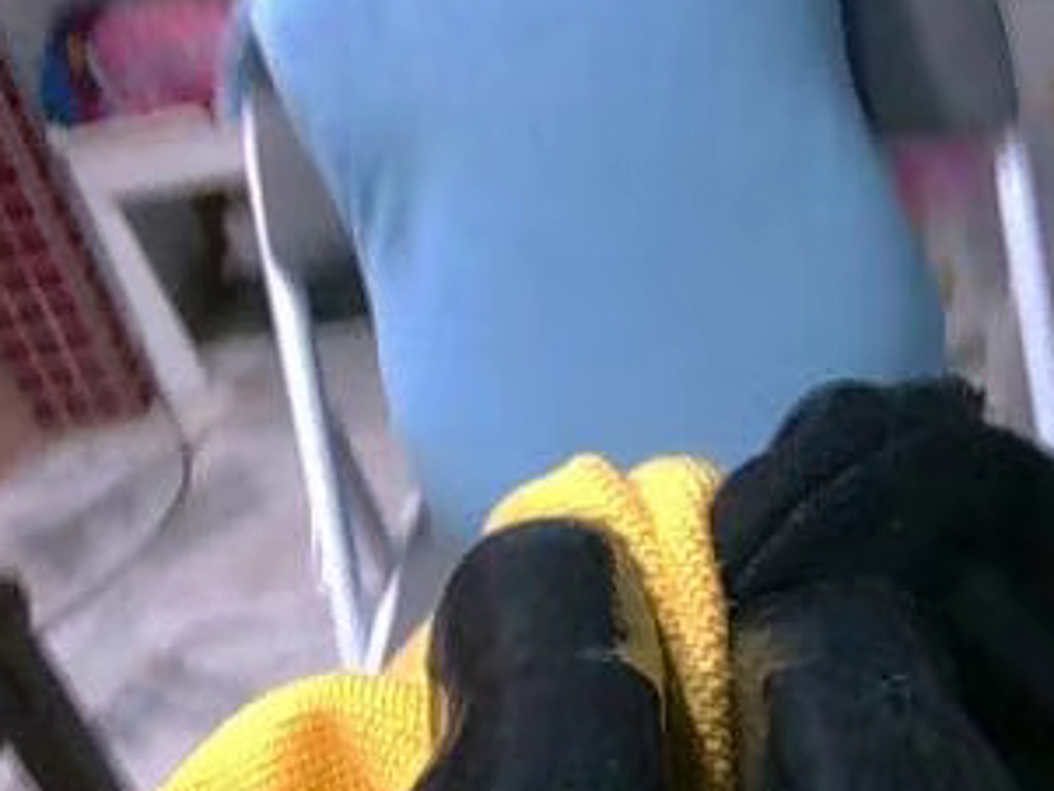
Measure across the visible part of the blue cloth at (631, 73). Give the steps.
Physical size ≈ 28.8 cm
Edge pixels: (317, 158), (838, 18)
Apparent size = √((838 - 317)² + (158 - 18)²) = 539 px
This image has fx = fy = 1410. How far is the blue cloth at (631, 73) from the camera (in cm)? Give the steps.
Distance from the camera = focal length · physical size / apparent size = 1410 · 28.8 / 539 = 75.3 cm
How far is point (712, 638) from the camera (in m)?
0.09
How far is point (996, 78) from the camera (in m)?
0.77
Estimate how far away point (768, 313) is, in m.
0.74
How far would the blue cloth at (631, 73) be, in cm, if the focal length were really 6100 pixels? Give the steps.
Distance from the camera = focal length · physical size / apparent size = 6100 · 28.8 / 539 = 325.9 cm
